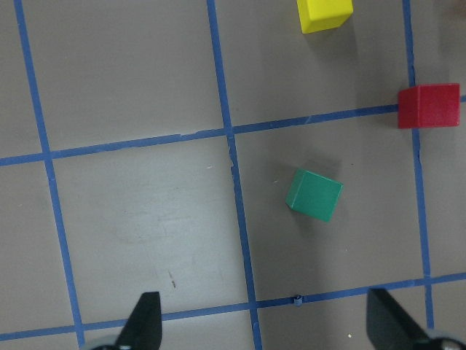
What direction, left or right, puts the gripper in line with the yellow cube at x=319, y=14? Right, as far as I can tell.
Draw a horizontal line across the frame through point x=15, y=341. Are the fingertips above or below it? The fingertips appear above point x=15, y=341 in the frame.
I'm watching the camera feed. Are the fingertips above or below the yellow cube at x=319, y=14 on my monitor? The fingertips appear below the yellow cube at x=319, y=14 in the image.
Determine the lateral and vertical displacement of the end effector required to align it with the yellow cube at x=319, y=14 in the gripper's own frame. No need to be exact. Go 8cm right and 21cm up.
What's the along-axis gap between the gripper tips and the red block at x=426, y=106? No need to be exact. Still 24cm.
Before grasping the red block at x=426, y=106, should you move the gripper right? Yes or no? yes
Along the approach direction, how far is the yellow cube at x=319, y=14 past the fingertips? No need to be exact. The yellow cube at x=319, y=14 is 24cm ahead.
